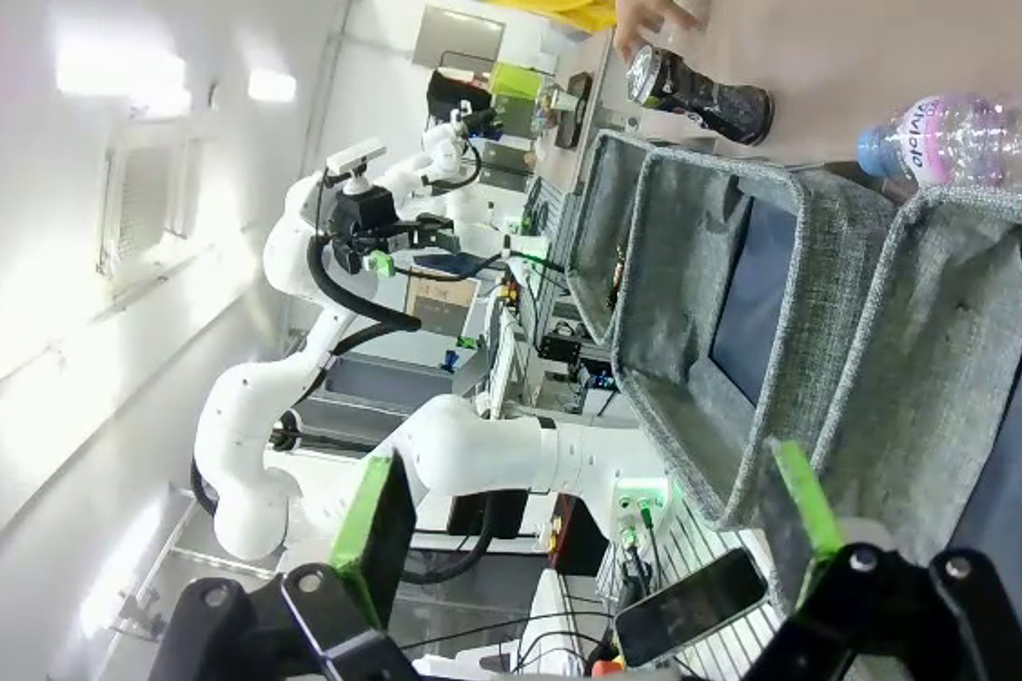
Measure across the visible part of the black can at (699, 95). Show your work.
Actual span ≈ 14.1 cm
Endpoints: (631, 68), (771, 124)
Apparent span = √((771 - 631)² + (124 - 68)²) = 151 px
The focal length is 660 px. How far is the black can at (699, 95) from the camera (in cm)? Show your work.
Depth = focal length × actual span / apparent span = 660 × 14.1 / 151 = 61.6 cm
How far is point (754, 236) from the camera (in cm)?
57.2
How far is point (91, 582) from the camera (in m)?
2.461
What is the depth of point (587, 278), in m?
0.922
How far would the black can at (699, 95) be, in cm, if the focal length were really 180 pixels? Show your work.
Depth = focal length × actual span / apparent span = 180 × 14.1 / 151 = 16.8 cm
